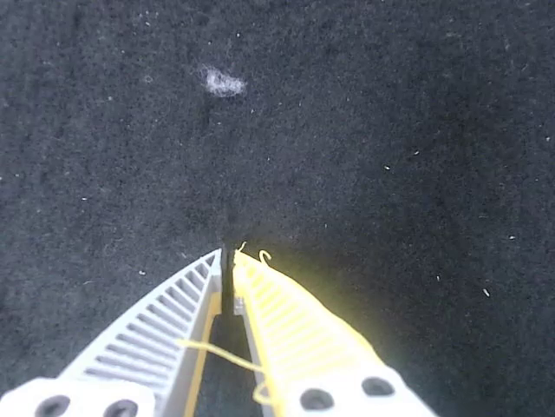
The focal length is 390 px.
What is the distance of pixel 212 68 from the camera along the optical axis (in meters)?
0.139

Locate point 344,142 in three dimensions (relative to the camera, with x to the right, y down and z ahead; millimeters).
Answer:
(28, -21, 140)

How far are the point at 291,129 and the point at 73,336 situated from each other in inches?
4.00

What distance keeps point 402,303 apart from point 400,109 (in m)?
0.068

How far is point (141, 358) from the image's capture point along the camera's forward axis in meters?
0.085

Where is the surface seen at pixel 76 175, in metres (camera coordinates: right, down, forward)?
(-0.064, -0.009, 0.134)

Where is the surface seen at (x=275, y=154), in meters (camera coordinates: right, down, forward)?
(0.003, -0.017, 0.138)

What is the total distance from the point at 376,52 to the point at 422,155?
4.0 centimetres

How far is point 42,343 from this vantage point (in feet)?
0.430

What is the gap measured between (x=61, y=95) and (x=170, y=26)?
0.145 feet

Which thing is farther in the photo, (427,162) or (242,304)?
(427,162)

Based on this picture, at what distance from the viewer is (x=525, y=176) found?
5.64 inches

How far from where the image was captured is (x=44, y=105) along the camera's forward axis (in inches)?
5.29

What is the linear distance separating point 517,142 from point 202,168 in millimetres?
114

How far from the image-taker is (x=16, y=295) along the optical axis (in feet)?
0.432

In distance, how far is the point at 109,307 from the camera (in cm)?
13.3

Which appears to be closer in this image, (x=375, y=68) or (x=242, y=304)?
(x=242, y=304)

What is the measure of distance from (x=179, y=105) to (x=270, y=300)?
7.4 centimetres

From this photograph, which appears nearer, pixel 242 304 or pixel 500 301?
pixel 242 304

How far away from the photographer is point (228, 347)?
5.30 inches

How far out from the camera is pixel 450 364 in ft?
0.452
